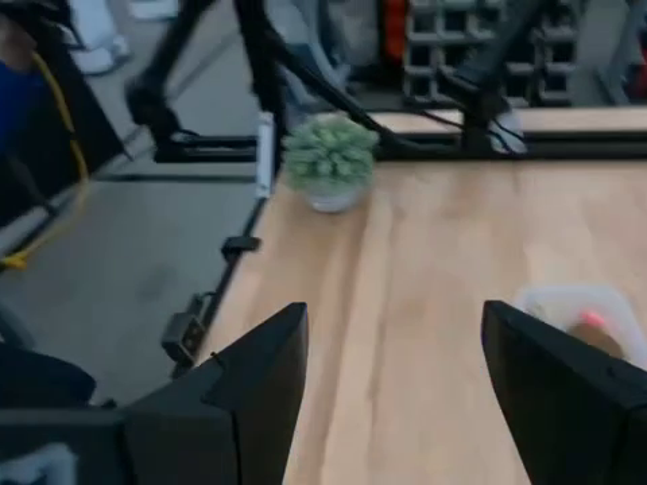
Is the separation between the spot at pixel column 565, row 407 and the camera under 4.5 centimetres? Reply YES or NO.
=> NO.
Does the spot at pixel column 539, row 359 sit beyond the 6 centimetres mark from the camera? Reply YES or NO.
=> YES.
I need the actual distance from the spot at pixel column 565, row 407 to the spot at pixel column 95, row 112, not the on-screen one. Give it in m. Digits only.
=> 2.507
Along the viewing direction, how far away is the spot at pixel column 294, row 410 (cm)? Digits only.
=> 9.2
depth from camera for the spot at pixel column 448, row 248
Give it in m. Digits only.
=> 0.617
